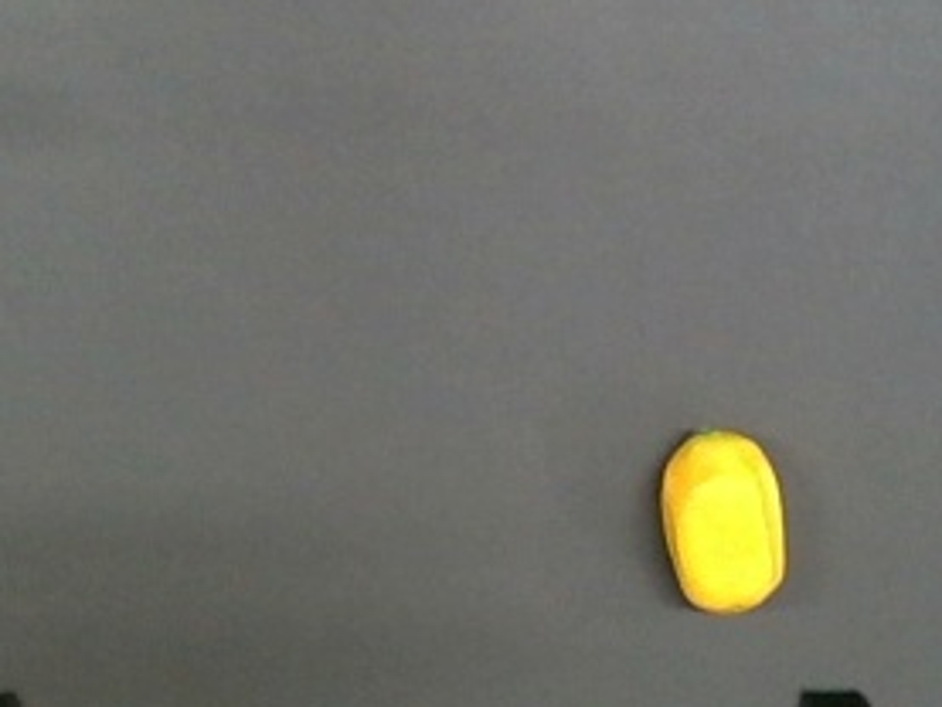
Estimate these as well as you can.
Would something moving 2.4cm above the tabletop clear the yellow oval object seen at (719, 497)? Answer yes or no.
No
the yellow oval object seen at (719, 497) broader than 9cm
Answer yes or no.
No
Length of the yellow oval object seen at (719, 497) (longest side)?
close to 7.8cm
